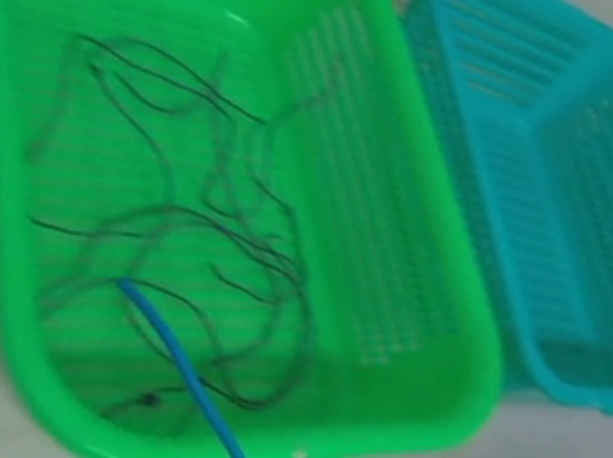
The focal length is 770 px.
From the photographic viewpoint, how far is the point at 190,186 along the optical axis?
18.45 inches

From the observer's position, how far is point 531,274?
0.631 meters

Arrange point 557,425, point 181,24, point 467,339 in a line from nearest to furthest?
point 467,339
point 181,24
point 557,425

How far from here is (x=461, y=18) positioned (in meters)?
0.628

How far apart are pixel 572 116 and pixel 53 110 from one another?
475 millimetres

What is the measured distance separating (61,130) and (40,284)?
98 mm

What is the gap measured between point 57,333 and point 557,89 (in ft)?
1.705

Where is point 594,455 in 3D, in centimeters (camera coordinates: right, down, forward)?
(22.1, 17.3, 57.9)

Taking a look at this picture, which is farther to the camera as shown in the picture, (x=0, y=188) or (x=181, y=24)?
(x=181, y=24)

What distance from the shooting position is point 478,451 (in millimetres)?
509

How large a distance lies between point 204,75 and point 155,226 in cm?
13.0

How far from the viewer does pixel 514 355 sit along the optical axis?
42.5cm

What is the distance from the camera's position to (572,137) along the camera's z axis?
71.2cm

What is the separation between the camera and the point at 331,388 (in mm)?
453

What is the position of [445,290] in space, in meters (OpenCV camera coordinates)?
(0.078, 0.035, 0.434)

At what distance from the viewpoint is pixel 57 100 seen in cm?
44.2

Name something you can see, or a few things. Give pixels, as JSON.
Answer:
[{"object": "thin blue cable", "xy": [190, 378]}]

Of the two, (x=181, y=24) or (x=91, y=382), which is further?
(x=181, y=24)
